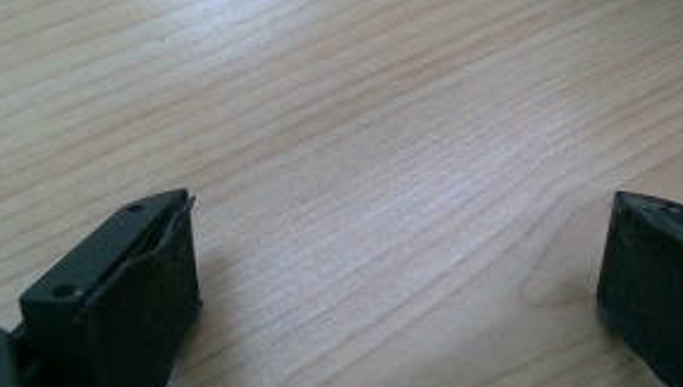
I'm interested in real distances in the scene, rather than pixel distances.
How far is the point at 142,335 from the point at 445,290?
5.9 cm

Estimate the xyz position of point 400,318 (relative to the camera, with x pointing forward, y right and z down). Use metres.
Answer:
(0.102, 0.012, 0.025)

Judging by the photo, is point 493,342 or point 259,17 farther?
point 259,17

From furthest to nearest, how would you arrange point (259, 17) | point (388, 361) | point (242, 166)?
1. point (259, 17)
2. point (242, 166)
3. point (388, 361)

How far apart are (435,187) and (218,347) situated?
5.7 centimetres

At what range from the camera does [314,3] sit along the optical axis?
14.2 cm

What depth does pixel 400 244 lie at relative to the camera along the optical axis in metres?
0.109

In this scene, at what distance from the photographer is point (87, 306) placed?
0.062m

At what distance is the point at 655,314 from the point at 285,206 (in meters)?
0.072

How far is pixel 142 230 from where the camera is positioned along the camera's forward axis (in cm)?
7.8

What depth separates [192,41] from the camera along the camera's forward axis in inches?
5.36

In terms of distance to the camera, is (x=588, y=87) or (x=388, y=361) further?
(x=588, y=87)

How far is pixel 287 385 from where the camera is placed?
9.7 cm

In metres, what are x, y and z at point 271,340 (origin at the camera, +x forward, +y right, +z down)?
(0.101, -0.014, 0.029)

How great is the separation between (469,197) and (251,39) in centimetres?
6.9

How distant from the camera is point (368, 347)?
0.100 meters

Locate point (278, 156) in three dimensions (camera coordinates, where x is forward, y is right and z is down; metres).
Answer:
(0.120, -0.015, -0.008)

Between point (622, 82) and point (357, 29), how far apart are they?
0.068 metres

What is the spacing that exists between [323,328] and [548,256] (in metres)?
0.049

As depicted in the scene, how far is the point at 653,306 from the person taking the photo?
0.253 feet

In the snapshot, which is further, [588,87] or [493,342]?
[588,87]

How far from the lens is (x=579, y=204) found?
11.3 centimetres

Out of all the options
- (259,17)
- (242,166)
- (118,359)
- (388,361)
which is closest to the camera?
(118,359)
